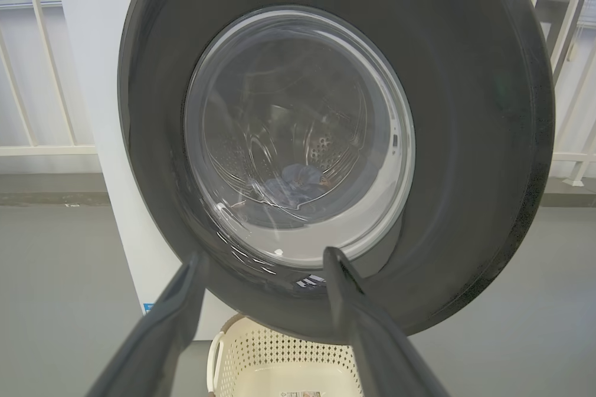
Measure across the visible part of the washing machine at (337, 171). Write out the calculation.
Real size: about 52.5 cm
Edge pixels: (104, 171), (547, 171)
Apparent size = 547 - 104 = 443 px
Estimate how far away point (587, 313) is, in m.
0.715
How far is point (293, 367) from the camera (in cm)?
58.4
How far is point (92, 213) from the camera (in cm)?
115.1
